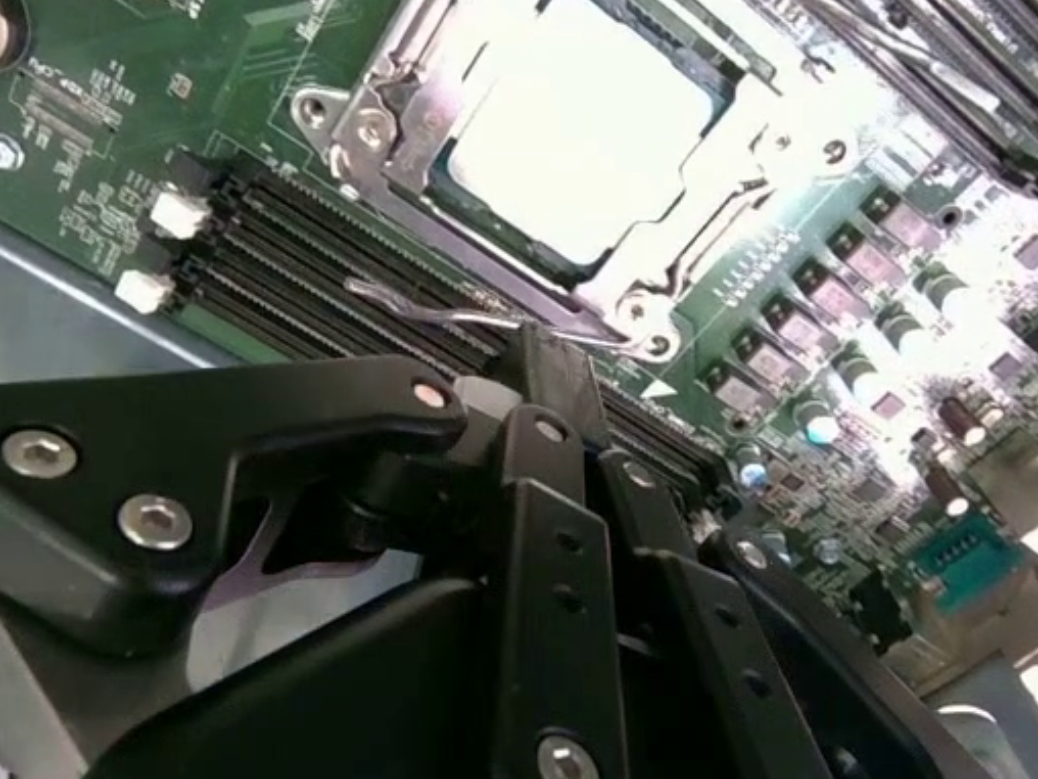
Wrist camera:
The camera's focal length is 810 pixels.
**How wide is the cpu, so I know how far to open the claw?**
approx. 1.7 in

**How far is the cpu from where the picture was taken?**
approx. 6.4 in

